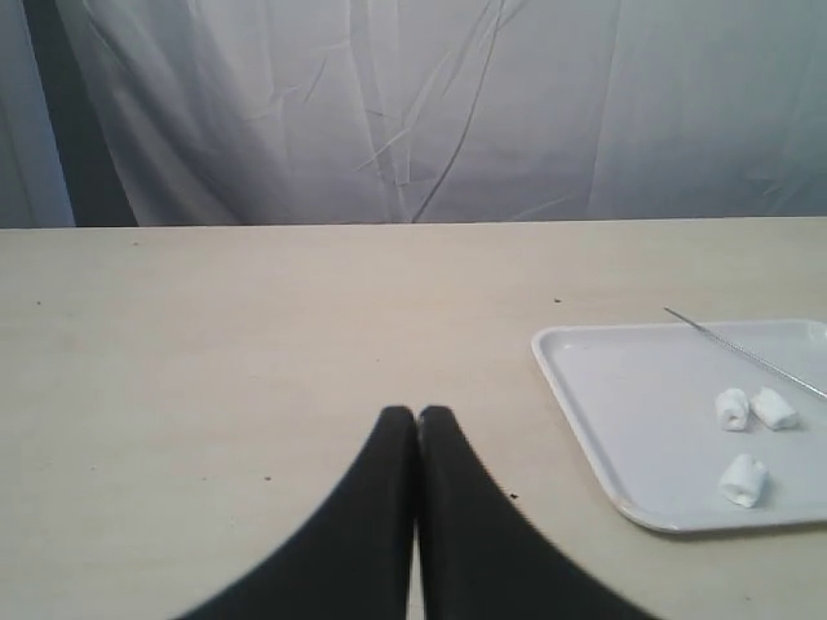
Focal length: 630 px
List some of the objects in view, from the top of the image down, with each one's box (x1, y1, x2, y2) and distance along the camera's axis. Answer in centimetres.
- white tray: [532, 320, 827, 532], 43.5 cm
- small white object: [751, 388, 799, 430], 41.8 cm
- small white object: [715, 388, 749, 431], 41.0 cm
- small white object: [718, 453, 768, 508], 36.0 cm

